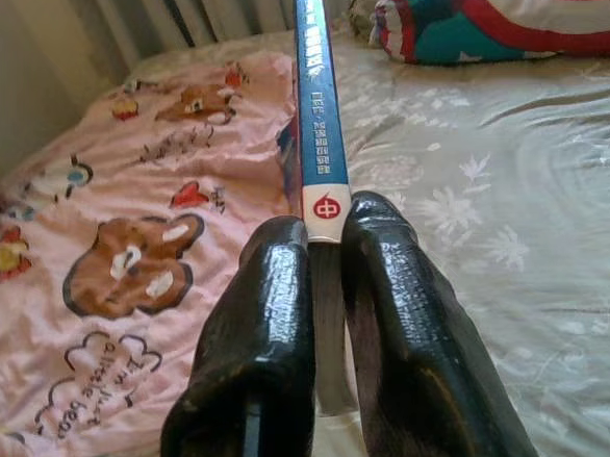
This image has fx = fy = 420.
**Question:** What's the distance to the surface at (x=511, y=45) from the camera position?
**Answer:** 33.3 in

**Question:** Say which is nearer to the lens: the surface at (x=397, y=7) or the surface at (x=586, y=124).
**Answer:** the surface at (x=586, y=124)

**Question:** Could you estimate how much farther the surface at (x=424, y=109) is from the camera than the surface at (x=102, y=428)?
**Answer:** 16.7 in

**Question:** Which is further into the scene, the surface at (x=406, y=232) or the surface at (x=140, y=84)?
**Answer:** the surface at (x=140, y=84)

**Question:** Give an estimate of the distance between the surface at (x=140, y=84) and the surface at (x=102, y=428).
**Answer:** 36.6 in

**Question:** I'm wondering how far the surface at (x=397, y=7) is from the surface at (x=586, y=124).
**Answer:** 18.1 in

